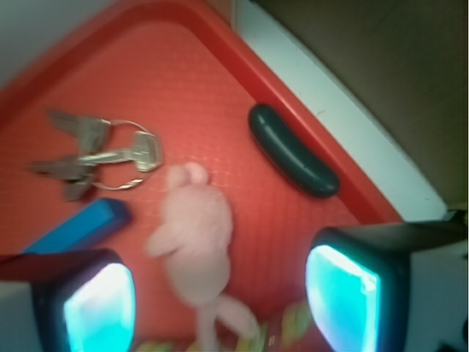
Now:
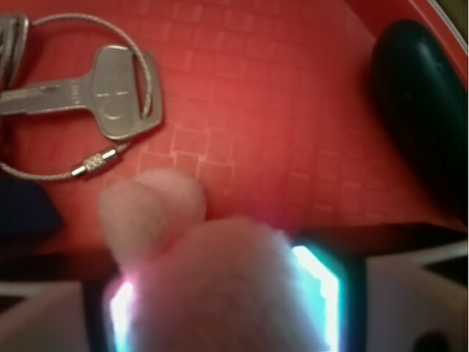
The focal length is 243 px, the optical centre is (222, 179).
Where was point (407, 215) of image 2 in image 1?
[289, 191]
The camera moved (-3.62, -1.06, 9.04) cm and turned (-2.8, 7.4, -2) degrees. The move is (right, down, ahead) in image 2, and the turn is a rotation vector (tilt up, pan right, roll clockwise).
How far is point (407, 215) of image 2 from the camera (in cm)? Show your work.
Match in image 1: (289, 191)
Lens distortion: too large to triangulate
Estimated depth: about 7.4 cm
